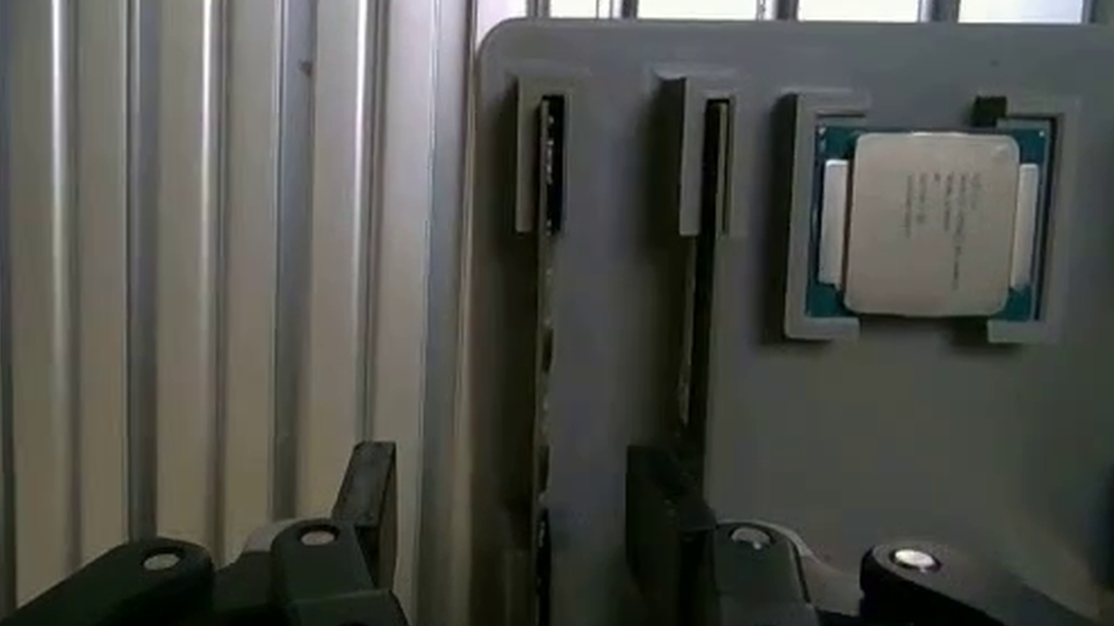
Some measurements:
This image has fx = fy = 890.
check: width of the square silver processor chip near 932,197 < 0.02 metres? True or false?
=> false
